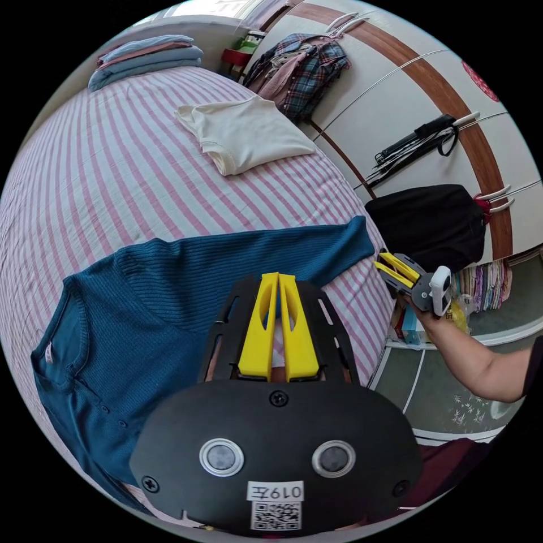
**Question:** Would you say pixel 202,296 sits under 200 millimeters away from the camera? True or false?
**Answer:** False.

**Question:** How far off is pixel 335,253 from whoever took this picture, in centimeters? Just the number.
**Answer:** 44.4

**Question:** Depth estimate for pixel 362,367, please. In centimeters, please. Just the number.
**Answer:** 46.6

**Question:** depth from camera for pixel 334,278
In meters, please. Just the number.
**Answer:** 0.439

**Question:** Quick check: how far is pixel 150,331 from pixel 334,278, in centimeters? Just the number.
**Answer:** 46.0

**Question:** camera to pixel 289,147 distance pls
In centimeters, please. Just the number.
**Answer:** 44.2

